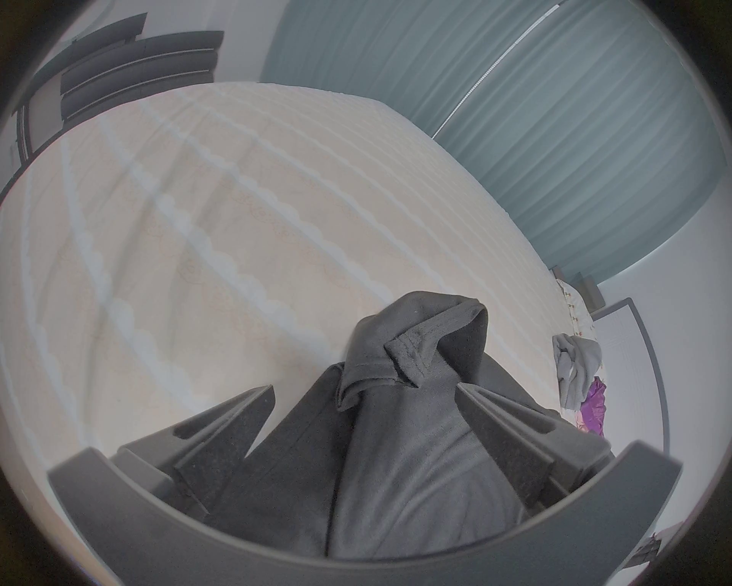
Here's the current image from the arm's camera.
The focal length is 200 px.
Judging by eye, the point at (533, 376) is 272 mm from the camera.
Judging by eye, the point at (291, 226) is 162 mm from the camera.
Judging by eye, the point at (442, 118) is 910 mm from the camera.
